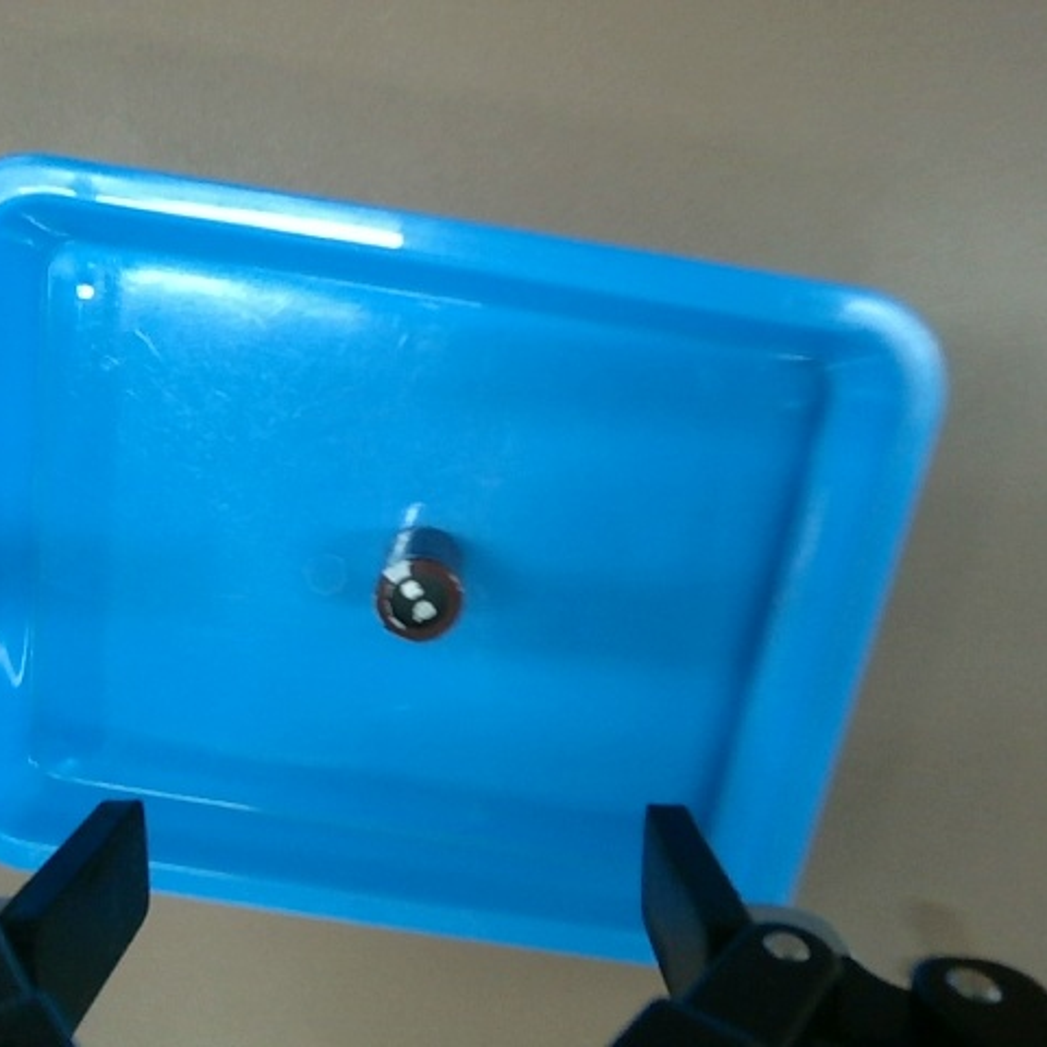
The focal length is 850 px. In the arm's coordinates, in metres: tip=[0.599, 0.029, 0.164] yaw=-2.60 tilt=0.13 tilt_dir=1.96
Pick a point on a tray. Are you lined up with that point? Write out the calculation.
Tray: at (398, 230)
Going straight down, the gripper lands at: (424, 636)
Error right in the image ≈ -0.006 m
Error up in the image ≈ 0.132 m
Image right, in the arm's axes = (cos(yaw), sin(yaw)) = (cos(-2.60), sin(-2.60)) = (-0.857, -0.516)
Image up, in the arm's axes = (-sin(yaw), cos(yaw)) = (0.516, -0.857)
Move = error right * image right + error up * image up = -0.006 * (-0.857, -0.516) + 0.132 * (0.516, -0.857) = (0.073, -0.110) m
New position = tip + move = (0.599, 0.029) + (0.073, -0.110) = (0.672, -0.081) m
Distance to move = sqrt(0.073^2 + (-0.110)^2) = 0.132 m
Lined up (within 0.02 m)? 0.132 >= 0.02, so no
